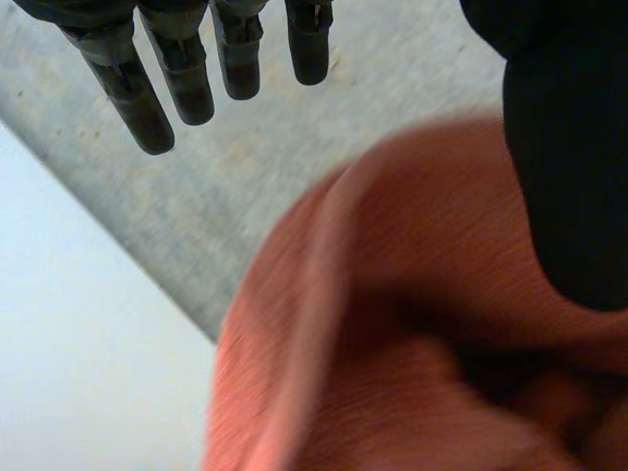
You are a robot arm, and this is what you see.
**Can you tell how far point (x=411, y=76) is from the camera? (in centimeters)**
47.0 centimeters

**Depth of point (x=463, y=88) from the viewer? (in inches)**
18.2 inches

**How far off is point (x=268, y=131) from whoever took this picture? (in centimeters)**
49.8 centimeters

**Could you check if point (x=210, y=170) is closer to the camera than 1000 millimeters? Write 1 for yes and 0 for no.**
1

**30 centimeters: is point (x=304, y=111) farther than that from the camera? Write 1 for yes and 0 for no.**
1

